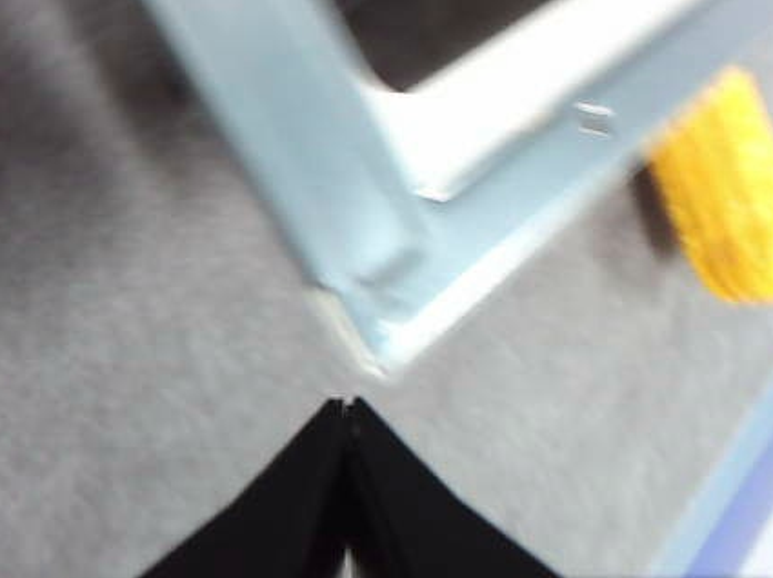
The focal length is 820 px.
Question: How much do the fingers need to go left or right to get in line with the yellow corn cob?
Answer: Right 5.2 inches.

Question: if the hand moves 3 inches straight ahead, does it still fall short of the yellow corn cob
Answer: Yes.

